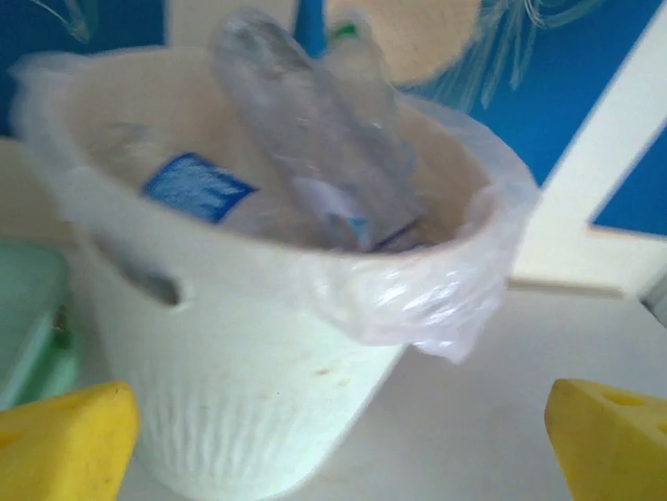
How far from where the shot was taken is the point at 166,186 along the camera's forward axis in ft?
0.63

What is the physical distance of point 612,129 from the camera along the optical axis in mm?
571

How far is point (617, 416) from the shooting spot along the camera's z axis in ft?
0.23

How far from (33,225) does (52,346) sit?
26.1 centimetres

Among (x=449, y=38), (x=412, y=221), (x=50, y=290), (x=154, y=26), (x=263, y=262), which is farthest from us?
(x=449, y=38)

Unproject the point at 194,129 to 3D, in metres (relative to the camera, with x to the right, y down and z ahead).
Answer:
(-0.123, -0.105, 0.359)

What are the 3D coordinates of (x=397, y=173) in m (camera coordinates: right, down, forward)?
(0.034, -0.041, 0.222)

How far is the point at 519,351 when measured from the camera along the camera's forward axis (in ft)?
1.94

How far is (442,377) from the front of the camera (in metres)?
0.52

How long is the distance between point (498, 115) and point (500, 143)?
274mm

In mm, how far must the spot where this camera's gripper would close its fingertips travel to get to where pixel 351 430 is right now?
369

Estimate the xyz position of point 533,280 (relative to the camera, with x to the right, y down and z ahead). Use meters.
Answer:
(0.365, 0.055, 0.747)

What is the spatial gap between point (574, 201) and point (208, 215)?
25.17 inches

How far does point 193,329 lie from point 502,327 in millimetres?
544

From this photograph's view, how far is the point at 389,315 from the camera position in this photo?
174mm

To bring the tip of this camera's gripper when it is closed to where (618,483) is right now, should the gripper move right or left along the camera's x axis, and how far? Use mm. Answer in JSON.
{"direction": "right", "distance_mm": 48}

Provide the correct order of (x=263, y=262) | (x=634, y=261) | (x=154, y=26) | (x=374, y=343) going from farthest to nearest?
(x=634, y=261), (x=154, y=26), (x=374, y=343), (x=263, y=262)

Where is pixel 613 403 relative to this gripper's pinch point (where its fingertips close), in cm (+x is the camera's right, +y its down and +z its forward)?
(5.1, -0.6, -1.7)

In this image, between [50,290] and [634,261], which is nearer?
[50,290]

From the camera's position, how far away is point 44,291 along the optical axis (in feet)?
1.18

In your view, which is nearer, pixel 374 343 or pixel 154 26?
pixel 374 343

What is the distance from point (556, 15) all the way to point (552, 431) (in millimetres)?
523

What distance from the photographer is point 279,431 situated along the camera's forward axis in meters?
0.26

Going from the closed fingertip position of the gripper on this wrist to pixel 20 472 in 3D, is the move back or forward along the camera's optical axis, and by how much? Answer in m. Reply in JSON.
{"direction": "back", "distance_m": 0.031}

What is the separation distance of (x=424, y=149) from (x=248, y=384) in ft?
0.75

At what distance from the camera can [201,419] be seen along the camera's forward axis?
0.815 feet
